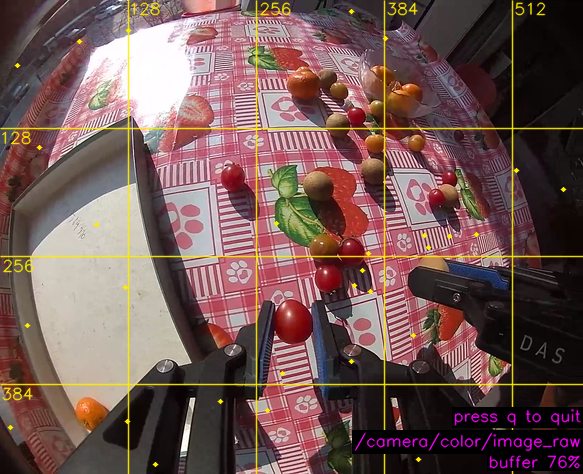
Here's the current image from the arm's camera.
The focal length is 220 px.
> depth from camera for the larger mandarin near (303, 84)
I'd say 195 mm.
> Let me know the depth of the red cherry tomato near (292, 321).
About 115 mm from the camera.
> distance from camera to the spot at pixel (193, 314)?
159 mm, roughly.
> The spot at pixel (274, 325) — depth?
It's about 116 mm away.
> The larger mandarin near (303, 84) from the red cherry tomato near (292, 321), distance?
About 230 mm apart.
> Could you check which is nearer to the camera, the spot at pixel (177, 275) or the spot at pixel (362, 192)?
The spot at pixel (177, 275) is nearer.
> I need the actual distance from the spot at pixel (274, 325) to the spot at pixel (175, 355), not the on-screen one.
Somewhere around 98 mm.
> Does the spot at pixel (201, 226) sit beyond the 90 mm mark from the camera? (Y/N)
Y.
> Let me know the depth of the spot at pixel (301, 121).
Close to 214 mm.
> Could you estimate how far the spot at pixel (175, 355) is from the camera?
Close to 146 mm.
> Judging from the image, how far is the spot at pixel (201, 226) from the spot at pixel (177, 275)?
Looks like 45 mm.
